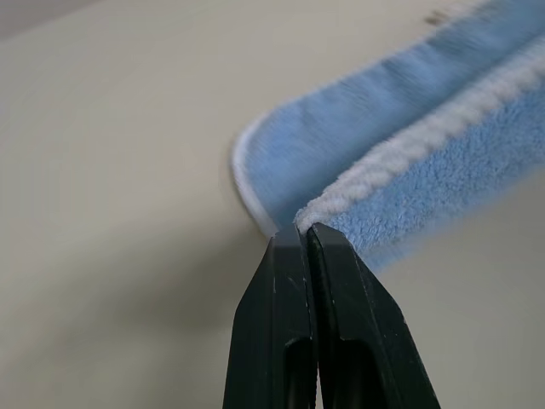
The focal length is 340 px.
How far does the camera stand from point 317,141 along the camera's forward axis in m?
0.216

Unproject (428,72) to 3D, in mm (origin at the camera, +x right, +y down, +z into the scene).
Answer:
(105, -89, 223)

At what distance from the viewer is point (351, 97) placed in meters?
0.230

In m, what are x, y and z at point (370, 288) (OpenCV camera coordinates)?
(0.020, 0.017, 0.068)

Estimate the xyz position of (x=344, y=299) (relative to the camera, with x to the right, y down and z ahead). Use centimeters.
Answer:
(1.4, 1.8, 6.4)

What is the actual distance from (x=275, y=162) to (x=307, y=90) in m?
0.068

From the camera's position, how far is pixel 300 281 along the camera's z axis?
0.068 meters

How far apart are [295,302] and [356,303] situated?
1.1 cm

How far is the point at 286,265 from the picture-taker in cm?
7.2

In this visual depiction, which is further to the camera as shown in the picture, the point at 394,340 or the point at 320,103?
the point at 320,103

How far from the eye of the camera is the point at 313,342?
0.196 feet

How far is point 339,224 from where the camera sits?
10.8 centimetres

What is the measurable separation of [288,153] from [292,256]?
0.147 metres

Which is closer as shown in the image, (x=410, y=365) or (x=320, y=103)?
(x=410, y=365)

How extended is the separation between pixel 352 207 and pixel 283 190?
0.092m

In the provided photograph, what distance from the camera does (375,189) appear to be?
11.5 centimetres

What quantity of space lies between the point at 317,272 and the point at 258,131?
0.173 meters

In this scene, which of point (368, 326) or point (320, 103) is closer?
point (368, 326)

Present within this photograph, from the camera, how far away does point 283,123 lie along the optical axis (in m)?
0.230

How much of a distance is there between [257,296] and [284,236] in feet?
0.074

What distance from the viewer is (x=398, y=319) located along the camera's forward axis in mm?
63
